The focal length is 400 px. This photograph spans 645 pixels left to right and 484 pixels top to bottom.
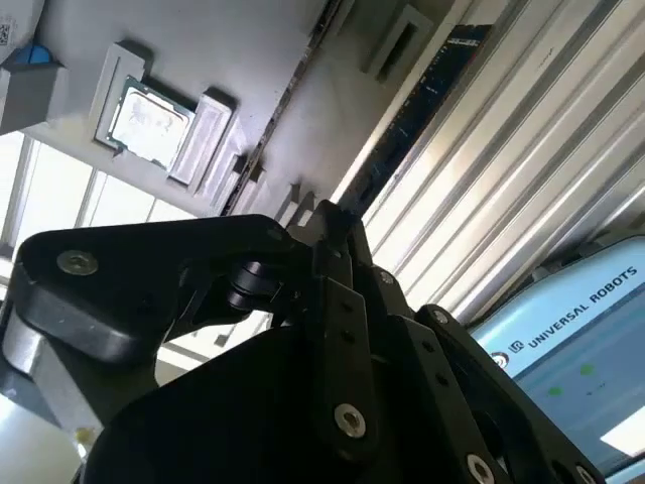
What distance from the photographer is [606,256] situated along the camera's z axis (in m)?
0.242

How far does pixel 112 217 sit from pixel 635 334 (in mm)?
359

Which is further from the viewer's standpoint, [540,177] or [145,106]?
[540,177]

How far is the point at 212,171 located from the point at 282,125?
4.9cm

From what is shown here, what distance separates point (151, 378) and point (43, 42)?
0.210m

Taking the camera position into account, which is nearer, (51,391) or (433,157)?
(51,391)

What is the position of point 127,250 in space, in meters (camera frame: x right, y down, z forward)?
(-0.040, 0.002, 0.083)

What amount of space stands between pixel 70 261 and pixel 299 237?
0.067 metres

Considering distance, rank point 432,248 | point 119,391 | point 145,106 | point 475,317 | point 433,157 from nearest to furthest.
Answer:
point 119,391 < point 145,106 < point 433,157 < point 432,248 < point 475,317

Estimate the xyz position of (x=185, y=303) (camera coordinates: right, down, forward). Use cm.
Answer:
(-3.2, 1.4, 9.3)

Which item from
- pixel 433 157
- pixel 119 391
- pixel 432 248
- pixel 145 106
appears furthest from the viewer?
pixel 432 248

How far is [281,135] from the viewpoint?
224mm

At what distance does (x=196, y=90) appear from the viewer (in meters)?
0.212

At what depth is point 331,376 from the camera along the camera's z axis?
0.225 feet

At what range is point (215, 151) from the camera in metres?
0.224

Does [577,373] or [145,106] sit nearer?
[145,106]

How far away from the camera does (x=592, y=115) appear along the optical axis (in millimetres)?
229

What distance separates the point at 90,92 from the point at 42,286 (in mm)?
187

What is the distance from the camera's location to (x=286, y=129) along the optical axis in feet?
0.729

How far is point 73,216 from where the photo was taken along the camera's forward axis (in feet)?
0.836

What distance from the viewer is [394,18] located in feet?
0.645

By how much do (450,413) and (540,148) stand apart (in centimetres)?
21.7

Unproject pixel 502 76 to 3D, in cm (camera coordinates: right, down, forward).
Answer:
(10.0, -9.1, 21.9)
